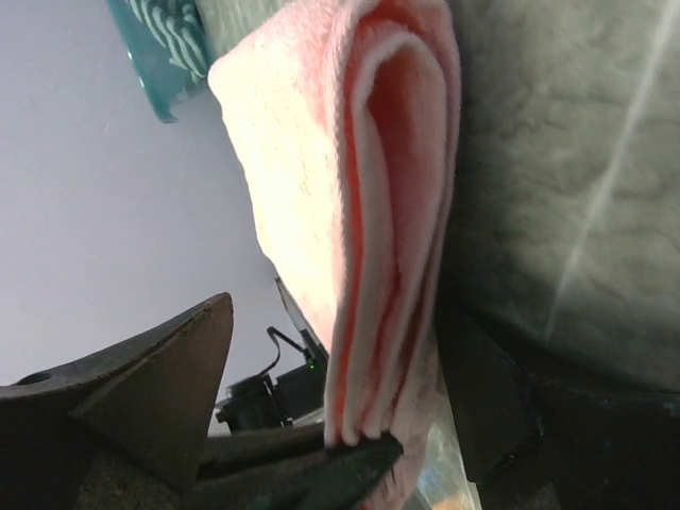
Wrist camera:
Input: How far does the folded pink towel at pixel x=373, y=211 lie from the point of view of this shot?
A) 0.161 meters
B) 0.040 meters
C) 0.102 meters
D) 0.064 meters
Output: C)
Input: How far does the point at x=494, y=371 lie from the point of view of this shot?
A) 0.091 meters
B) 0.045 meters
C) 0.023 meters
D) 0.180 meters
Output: A)
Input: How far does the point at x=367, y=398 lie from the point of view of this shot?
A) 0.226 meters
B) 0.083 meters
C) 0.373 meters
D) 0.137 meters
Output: D)
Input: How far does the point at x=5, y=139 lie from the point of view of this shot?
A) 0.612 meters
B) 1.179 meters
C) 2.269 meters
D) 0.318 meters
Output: A)
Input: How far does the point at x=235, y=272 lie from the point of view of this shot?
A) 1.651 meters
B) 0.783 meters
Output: B)
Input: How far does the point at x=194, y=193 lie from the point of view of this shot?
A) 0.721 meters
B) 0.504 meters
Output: A)
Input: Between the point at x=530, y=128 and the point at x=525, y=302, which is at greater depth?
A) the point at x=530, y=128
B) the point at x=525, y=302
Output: B)
